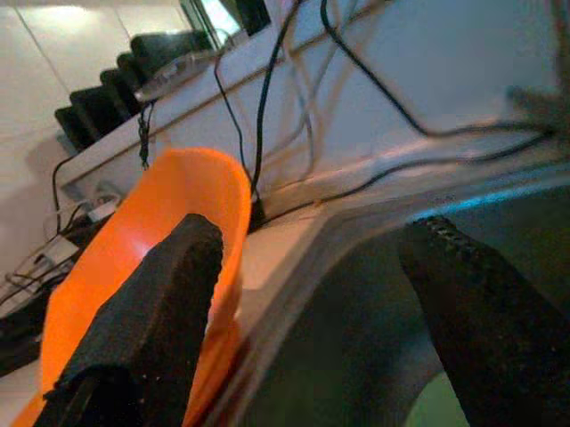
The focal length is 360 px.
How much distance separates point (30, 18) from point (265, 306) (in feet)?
3.07

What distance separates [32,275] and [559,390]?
33.41 inches

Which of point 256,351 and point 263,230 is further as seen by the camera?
point 263,230

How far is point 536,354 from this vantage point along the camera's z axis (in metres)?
0.06

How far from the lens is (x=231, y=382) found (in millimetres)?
258

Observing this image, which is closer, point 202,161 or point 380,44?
point 202,161

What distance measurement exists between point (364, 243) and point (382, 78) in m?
0.19

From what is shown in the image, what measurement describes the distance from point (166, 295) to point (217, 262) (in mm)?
29

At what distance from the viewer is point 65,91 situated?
2.799 ft

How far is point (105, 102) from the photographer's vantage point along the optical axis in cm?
71.7

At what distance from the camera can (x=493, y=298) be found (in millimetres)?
66

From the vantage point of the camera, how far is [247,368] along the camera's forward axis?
264mm

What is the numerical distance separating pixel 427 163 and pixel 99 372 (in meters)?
0.42

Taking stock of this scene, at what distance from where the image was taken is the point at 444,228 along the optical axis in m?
0.09

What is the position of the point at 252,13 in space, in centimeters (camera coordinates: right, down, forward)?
(-4.5, -26.5, 47.5)

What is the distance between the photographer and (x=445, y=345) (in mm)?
80

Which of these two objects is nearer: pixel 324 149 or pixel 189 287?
pixel 189 287

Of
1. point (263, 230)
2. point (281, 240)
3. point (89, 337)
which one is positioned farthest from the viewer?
point (263, 230)

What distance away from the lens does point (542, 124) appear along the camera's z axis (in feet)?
1.11

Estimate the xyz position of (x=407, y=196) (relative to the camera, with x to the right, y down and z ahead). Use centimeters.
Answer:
(13.5, -1.6, 39.5)

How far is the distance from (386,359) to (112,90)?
653mm

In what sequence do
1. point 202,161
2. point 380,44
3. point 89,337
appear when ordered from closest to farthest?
1. point 89,337
2. point 202,161
3. point 380,44

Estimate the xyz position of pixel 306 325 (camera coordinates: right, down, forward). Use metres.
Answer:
(0.018, 0.100, 0.311)
